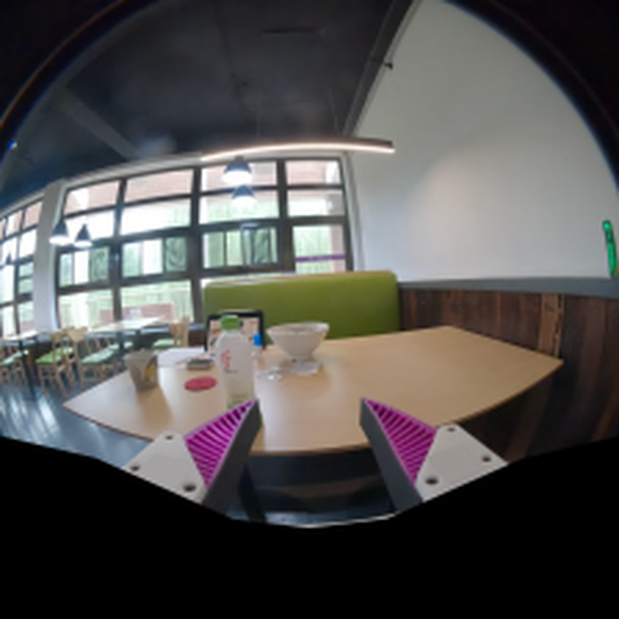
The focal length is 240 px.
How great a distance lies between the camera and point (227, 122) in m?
2.360

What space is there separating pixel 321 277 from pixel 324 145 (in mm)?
831

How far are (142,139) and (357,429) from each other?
3876mm

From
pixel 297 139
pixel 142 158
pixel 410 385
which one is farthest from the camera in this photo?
pixel 142 158

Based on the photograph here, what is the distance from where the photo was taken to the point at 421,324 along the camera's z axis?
1.300 meters

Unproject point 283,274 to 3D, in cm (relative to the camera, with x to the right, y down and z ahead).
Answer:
(-37.8, -47.9, 340.3)

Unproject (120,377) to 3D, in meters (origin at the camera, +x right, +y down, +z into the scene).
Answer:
(-0.616, 0.223, 0.575)

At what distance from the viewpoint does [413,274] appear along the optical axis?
1.880 metres

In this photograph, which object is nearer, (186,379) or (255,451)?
(255,451)

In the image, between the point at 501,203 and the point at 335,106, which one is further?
the point at 335,106

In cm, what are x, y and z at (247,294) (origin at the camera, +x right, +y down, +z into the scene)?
(-40.4, -9.3, 152.8)

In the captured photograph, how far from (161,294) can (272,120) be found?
2.935 m

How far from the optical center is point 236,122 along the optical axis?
94.99 inches

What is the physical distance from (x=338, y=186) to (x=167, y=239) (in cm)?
272.7

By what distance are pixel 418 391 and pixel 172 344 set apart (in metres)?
2.802

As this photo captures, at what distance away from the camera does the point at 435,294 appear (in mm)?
1122

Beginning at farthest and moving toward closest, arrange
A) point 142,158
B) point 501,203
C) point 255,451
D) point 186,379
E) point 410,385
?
point 142,158
point 501,203
point 186,379
point 410,385
point 255,451

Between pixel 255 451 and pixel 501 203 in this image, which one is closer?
pixel 255 451

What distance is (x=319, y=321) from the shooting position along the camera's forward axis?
1.526 metres

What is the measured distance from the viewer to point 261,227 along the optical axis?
3.304 meters

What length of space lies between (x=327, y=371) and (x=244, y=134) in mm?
3535

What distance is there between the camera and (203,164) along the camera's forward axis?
2.951 m

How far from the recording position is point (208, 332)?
0.949 metres
